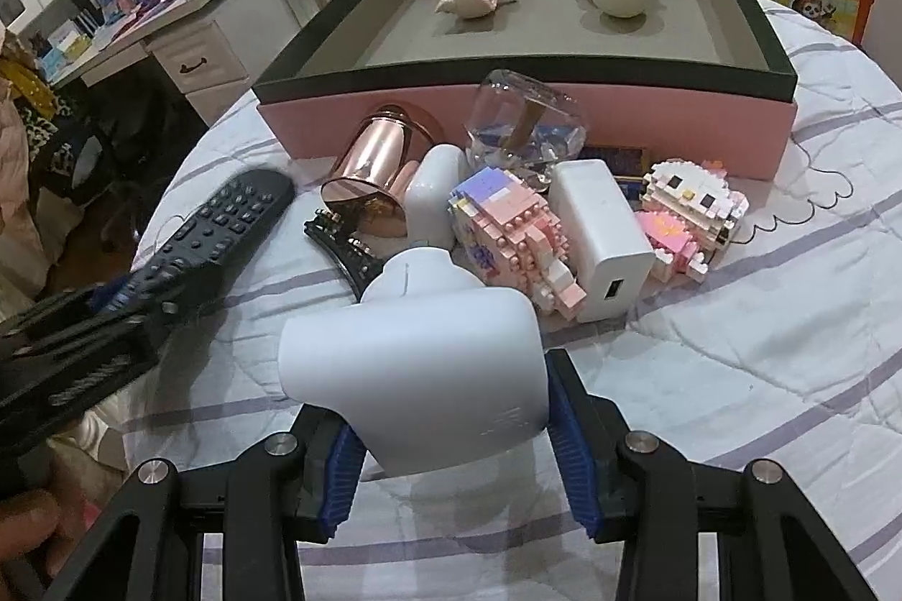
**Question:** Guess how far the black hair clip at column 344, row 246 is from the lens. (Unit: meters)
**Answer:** 0.203 m

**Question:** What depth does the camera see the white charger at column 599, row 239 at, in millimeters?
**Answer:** 141 mm

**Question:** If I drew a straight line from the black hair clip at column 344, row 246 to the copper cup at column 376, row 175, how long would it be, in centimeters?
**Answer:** 3.9 cm

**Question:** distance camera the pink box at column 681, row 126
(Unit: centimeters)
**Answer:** 17.0 cm

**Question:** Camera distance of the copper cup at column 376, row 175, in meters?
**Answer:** 0.189 m

